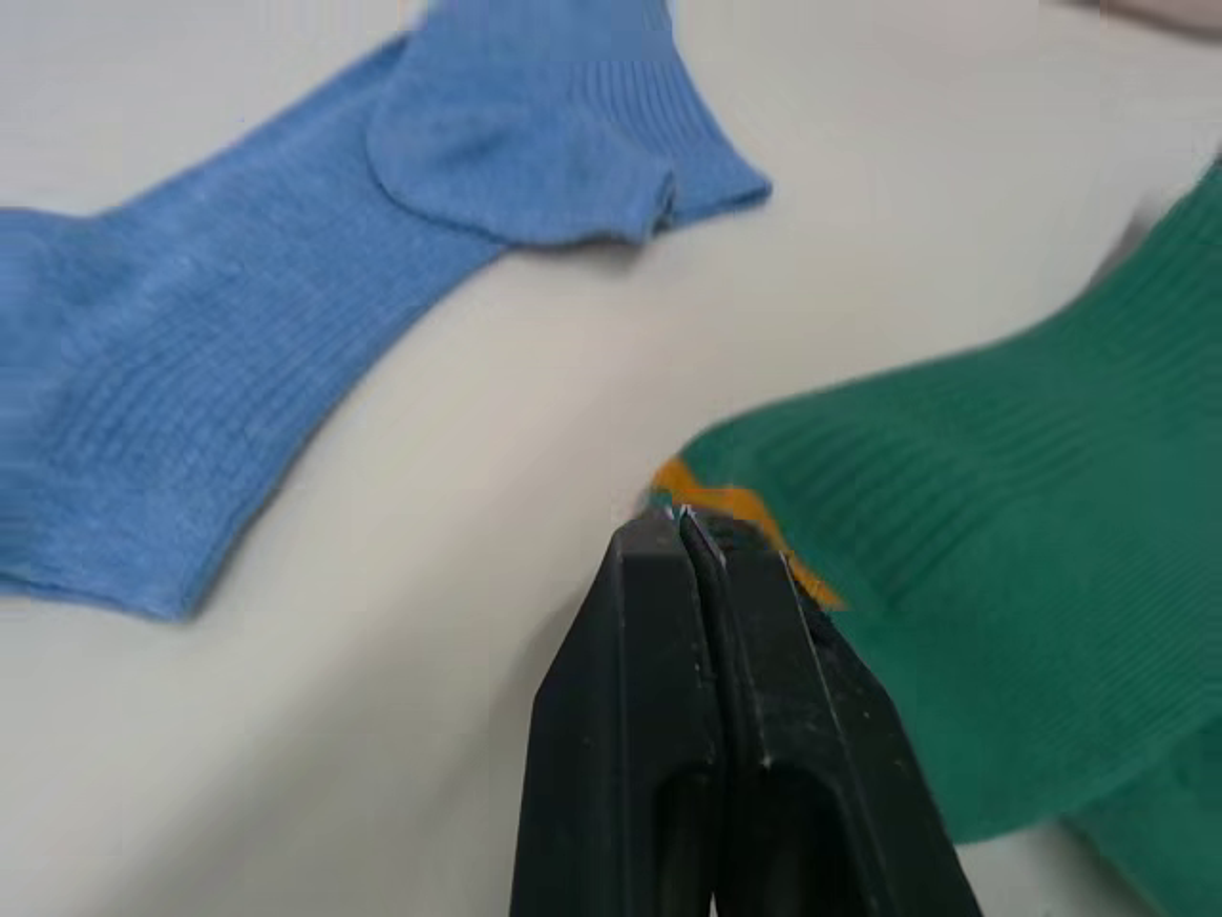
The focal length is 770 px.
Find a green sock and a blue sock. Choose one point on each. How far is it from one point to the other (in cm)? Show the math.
Green sock: pixel (1003, 507), depth ≈ 11.0 cm
Blue sock: pixel (188, 325), depth ≈ 15.6 cm
Gap across the image ≈ 14.7 cm
Depth gap = 15.6 - 11.0 = 4.6 cm
Total distance = √(gap across the image² + depth gap²) = √(14.7² + 4.6²) = 15.4 cm
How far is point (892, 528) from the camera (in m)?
0.11
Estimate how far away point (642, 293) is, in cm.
18.2
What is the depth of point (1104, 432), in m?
0.13
